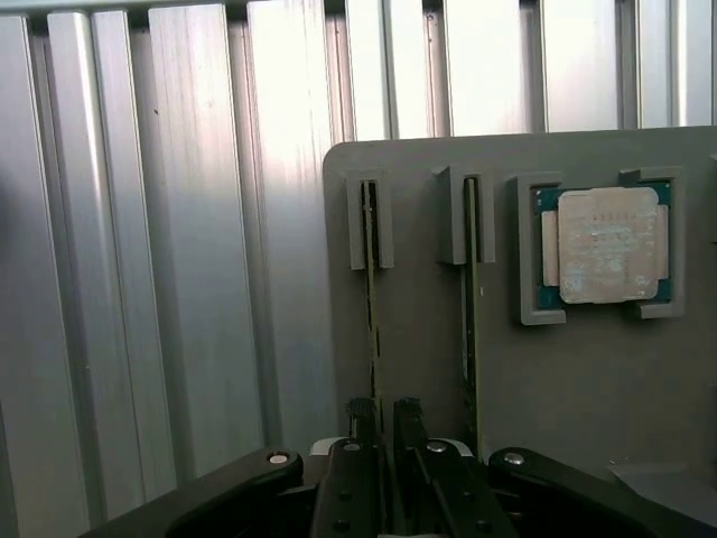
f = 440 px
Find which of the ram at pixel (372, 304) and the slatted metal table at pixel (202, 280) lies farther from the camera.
the slatted metal table

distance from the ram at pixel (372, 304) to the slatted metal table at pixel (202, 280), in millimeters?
about 77 millimeters

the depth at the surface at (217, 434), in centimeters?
about 19.0 centimeters

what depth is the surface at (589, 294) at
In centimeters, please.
about 16.7 centimeters

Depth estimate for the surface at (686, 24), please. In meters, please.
about 0.183 meters

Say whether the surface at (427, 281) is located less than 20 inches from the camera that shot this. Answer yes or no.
yes

